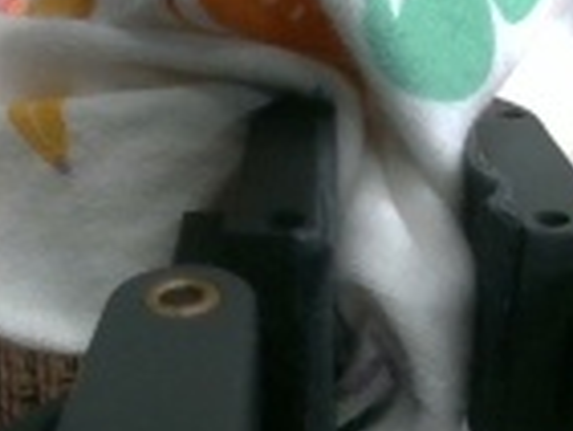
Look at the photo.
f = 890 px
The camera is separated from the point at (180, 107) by 10.8 cm.
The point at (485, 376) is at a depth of 9.0 cm.
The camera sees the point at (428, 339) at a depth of 9.3 cm.
